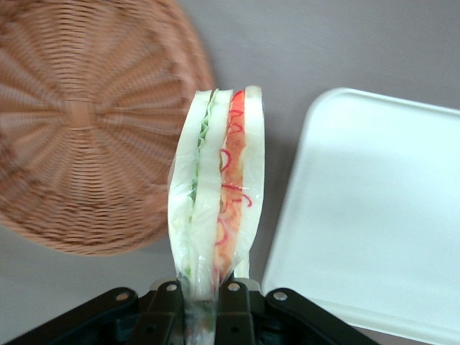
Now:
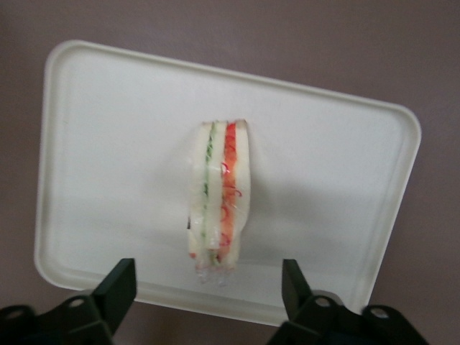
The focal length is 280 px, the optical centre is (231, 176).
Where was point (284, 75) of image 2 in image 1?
out of view
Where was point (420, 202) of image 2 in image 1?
out of view
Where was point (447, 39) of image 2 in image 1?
out of view
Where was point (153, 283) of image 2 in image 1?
[366, 309]
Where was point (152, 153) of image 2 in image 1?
[393, 195]
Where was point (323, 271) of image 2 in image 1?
out of view
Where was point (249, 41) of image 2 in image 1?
out of view
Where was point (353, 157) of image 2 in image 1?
out of view
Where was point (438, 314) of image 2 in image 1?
out of view
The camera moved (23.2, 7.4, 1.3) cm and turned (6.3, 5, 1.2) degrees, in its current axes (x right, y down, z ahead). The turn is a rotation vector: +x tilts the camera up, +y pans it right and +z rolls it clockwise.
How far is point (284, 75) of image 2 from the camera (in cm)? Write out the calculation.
In image 1: out of view, so can't triangulate
Estimated depth ~ 27.8 cm
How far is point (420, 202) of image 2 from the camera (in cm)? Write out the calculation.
In image 1: out of view, so can't triangulate
Estimated depth ~ 30.0 cm
